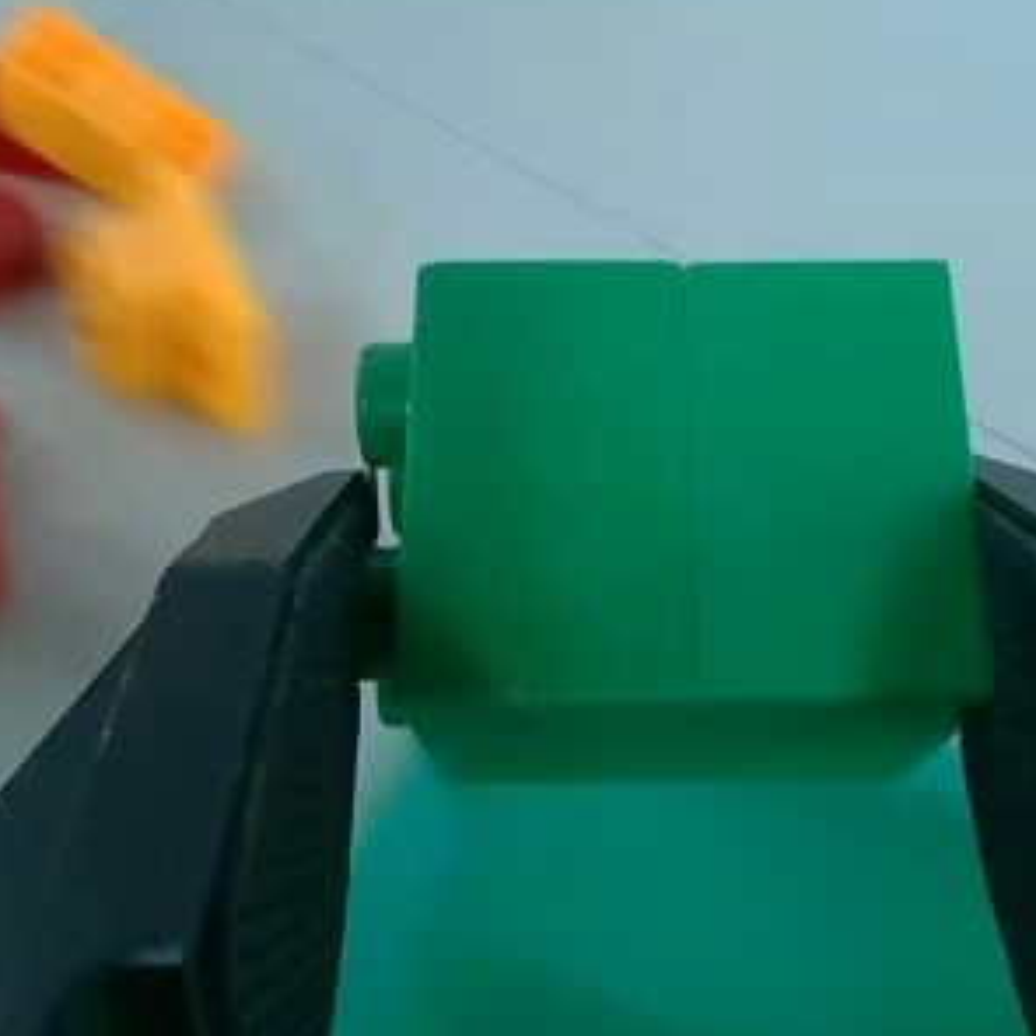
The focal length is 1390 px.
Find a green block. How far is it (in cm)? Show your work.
Pixel: (684, 484)
Edges: (397, 519), (971, 519)
Apparent size = 971 - 397 = 574 px
Physical size ~ 3.8 cm
Depth = focal length * physical size / apparent size = 1390 * 3.8 / 574 = 9.2 cm
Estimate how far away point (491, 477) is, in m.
0.09
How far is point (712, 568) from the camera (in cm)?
8.9
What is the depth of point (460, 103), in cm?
39.6
